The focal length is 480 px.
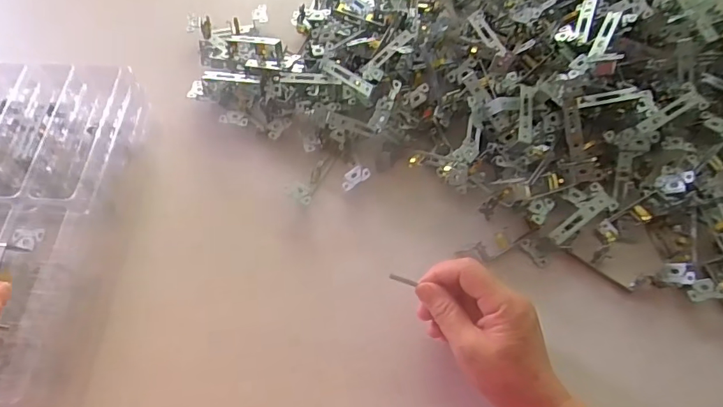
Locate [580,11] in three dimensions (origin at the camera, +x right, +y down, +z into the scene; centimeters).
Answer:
(24.4, -21.6, 56.4)

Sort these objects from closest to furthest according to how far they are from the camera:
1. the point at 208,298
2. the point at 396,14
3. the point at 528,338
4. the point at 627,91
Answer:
the point at 528,338, the point at 208,298, the point at 627,91, the point at 396,14

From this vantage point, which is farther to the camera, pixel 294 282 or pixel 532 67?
pixel 532 67

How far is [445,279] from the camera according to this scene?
1.313 feet

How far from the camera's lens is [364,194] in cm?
52.1

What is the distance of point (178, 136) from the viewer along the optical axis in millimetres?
549

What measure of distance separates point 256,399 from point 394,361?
13.0 cm

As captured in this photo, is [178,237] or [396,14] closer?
[178,237]

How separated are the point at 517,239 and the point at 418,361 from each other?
0.157 m

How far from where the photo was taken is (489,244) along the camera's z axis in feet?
1.584

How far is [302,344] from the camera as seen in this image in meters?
0.446

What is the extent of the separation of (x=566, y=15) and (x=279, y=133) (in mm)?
359

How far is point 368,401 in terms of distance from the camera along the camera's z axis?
42.8 centimetres

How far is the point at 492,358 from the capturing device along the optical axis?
1.202 ft

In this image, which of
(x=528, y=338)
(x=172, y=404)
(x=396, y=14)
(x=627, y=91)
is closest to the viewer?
(x=528, y=338)

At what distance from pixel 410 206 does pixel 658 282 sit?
0.240 metres

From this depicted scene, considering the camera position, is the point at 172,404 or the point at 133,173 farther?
the point at 133,173

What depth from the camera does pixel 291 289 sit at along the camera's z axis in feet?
1.530

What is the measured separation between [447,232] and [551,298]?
0.378ft

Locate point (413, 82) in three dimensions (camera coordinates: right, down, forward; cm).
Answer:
(5.8, -13.9, 55.8)

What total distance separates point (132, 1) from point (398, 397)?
64.8cm

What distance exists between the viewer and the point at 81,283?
0.444 m

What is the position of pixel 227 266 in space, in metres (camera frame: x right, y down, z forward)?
(-0.136, 0.064, 0.471)
